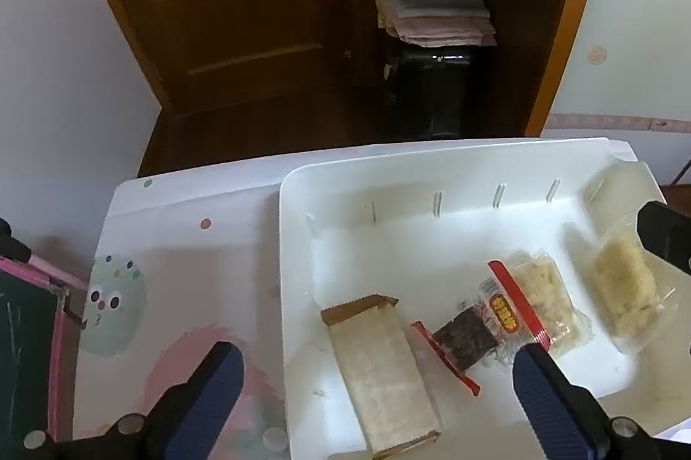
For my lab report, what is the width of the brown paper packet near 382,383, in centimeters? roughly 5.7 cm
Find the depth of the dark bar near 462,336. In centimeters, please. Looks like 27.6 cm.
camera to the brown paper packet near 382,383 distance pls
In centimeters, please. Approximately 27.4 cm.
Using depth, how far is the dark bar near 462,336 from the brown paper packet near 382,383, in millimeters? It's about 70 mm.
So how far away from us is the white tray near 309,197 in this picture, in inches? Estimated at 11.9 in.
